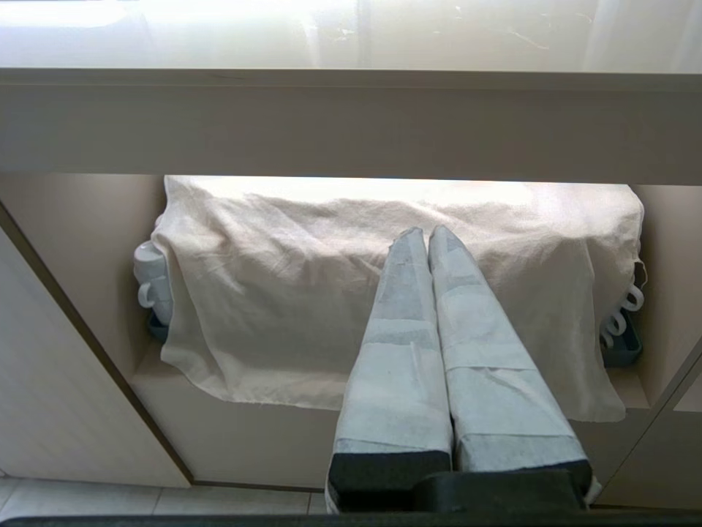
Query: Seen from the camera, which is farther off, point (x=124, y=58) or point (x=208, y=343)?
Result: point (x=208, y=343)
Query: What's the camera's distance to point (x=486, y=54) in cm? Leave out the unit.
Result: 38.9
Query: What's the camera's distance to point (x=450, y=114) in cm? Leave out the unit.
Result: 39.5
Query: Estimate the camera's range to point (x=518, y=46). Give it in cm. Leave out the unit.
Result: 39.9
